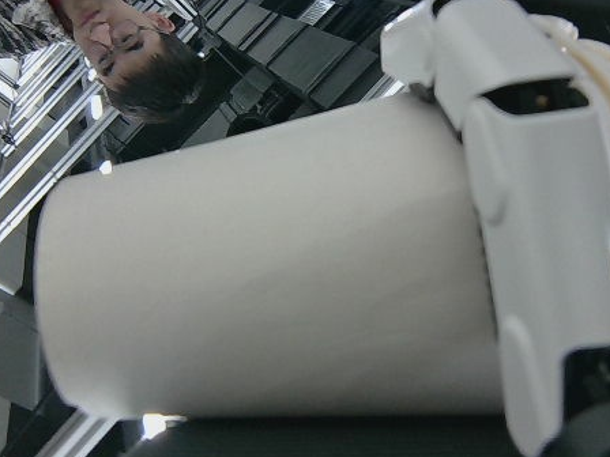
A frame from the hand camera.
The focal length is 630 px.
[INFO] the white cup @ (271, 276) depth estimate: 12.0 cm
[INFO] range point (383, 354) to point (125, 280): 5.3 cm
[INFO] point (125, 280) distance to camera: 12.9 cm
